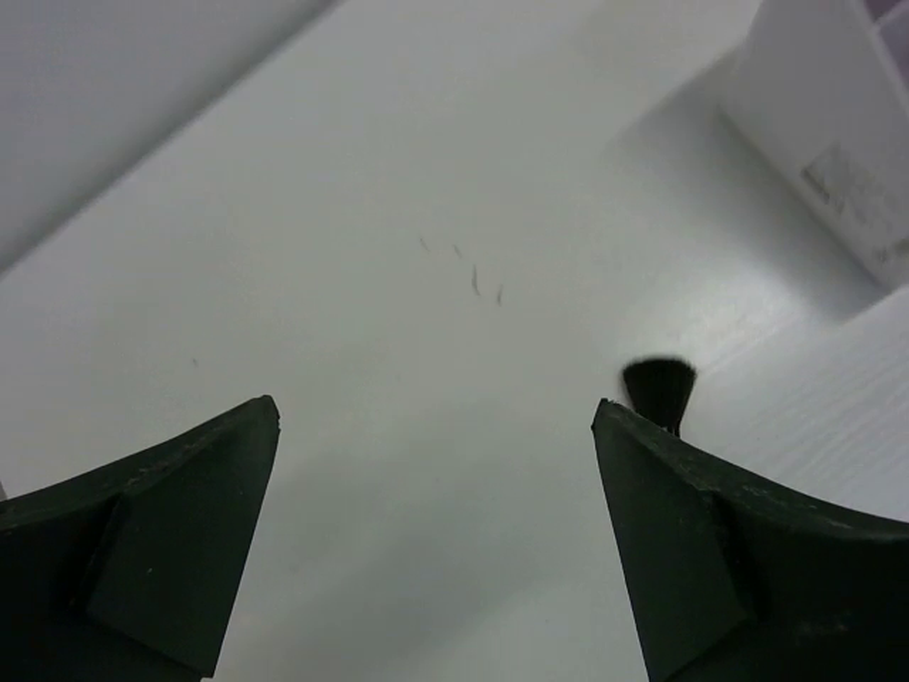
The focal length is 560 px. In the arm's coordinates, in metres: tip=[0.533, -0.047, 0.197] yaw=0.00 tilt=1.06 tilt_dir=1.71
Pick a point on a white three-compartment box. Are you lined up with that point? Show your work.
White three-compartment box: at (831, 135)
Where the gripper would land if lowered vertically: (520, 425)
Error right in the image ≈ 0.152 m
Error up in the image ≈ 0.126 m
Image right, in the arm's axes = (cos(yaw), sin(yaw)) = (cos(0.00), sin(0.00)) = (1.000, 0.000)
Image up, in the arm's axes = (-sin(yaw), cos(yaw)) = (0.000, 1.000)
Move = error right * image right + error up * image up = 0.152 * (1.000, 0.000) + 0.126 * (0.000, 1.000) = (0.152, 0.126) m
Goal = tip + move = (0.533, -0.047) + (0.152, 0.126) = (0.685, 0.079) m
Length of the move = sqrt(0.152^2 + 0.126^2) = 0.197 m
Lined up (within 0.02 m)? 0.197 >= 0.02, so no
